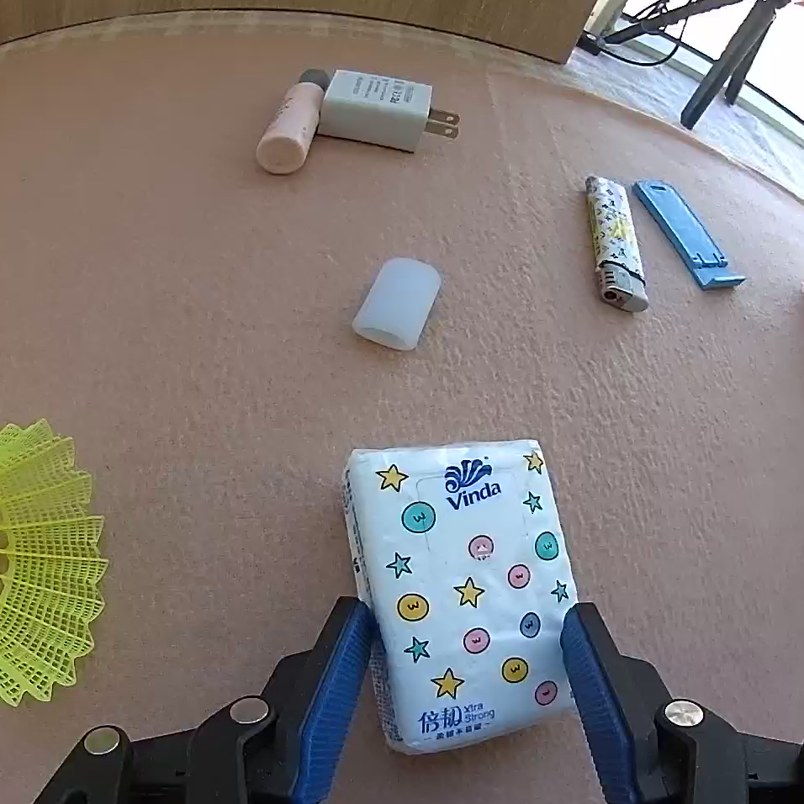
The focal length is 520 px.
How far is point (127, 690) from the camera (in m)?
0.106
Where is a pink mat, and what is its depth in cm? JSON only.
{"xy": [171, 323], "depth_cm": 14.2}
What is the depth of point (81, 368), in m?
0.127
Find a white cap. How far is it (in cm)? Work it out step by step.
Location: (398, 304)
Edge pixels: (369, 290), (430, 315)
Size in pixels = √((430 - 369)² + (315 - 290)²) = 66 px
Physical size ≈ 2.1 cm
Depth = focal length × physical size / size in pixels = 520 × 2.1 / 66 = 16.5 cm
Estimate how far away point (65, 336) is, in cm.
12.7
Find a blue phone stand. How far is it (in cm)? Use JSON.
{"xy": [688, 235], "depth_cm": 24.4}
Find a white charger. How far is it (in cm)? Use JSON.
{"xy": [377, 110], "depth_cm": 17.7}
